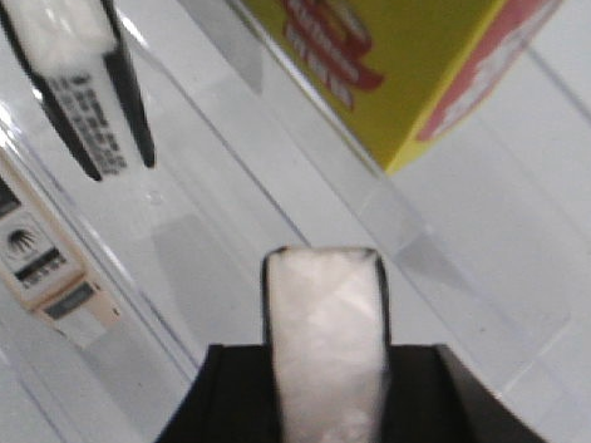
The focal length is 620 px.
The distance between the lens and point x=286, y=363 is 0.100m.
The distance between the lens and point x=260, y=236 is 0.314m.
The distance between the lens and point x=548, y=106 is 0.365m.
The distance between the lens and point x=389, y=405 is 0.097m.
The distance between the lens and point x=33, y=438 is 0.271m.
